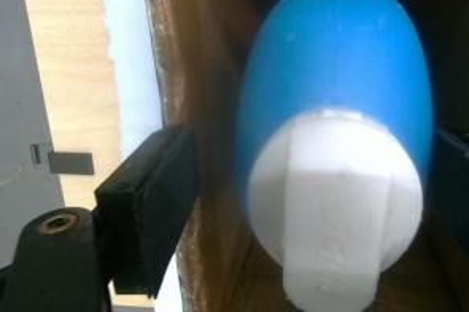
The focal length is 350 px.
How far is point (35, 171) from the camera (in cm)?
106.0
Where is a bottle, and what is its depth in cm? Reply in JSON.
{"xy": [336, 123], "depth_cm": 6.0}
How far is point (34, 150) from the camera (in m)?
0.349
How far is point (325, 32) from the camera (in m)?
0.072
